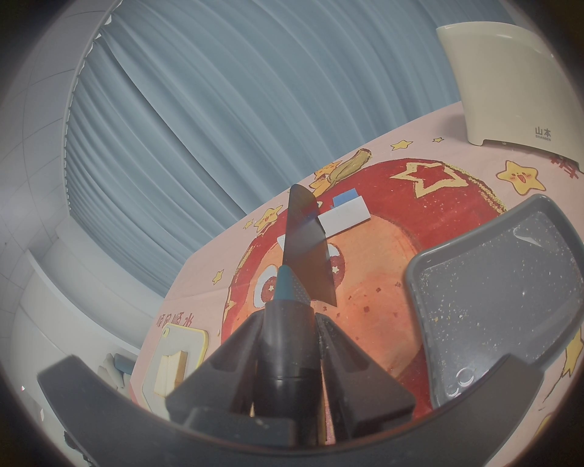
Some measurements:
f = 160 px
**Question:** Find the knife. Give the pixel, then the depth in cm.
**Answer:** (308, 250), 12.9 cm

